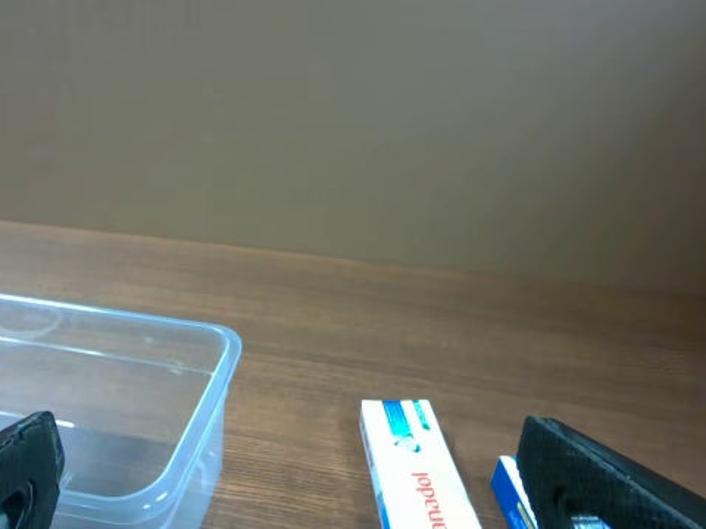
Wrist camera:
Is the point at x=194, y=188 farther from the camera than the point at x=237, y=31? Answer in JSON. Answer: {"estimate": true}
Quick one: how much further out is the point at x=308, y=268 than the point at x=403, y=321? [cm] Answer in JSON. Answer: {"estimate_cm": 8.8}
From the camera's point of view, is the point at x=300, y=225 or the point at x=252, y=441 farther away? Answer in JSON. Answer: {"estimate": "point at x=300, y=225"}
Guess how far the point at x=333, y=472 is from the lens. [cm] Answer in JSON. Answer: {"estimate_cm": 32.2}
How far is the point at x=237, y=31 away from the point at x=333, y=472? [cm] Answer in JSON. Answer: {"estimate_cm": 46.2}
